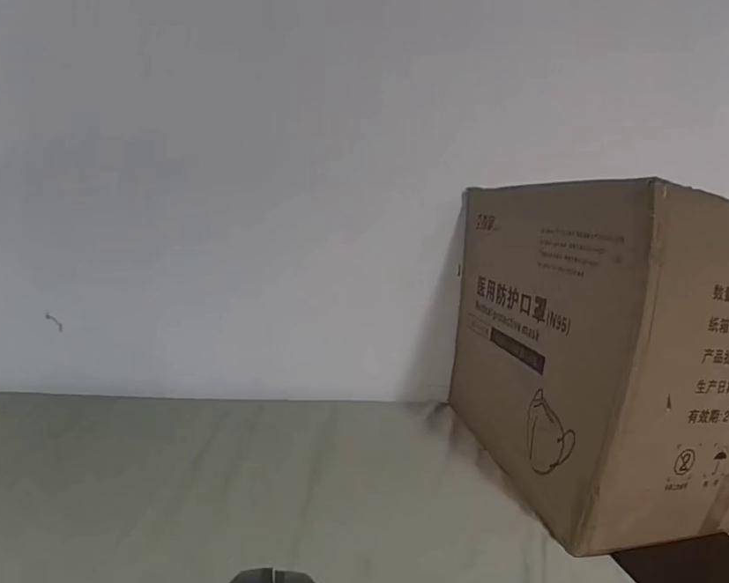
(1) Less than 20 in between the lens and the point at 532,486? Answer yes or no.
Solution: No.
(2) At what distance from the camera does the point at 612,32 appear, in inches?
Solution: 44.5 in.
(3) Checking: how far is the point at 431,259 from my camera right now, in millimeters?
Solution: 1133 mm.
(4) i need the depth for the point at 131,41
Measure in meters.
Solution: 0.929 m.
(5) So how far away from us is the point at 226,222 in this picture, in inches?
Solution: 40.6 in.
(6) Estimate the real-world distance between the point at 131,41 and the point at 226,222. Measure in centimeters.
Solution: 45.9 cm.
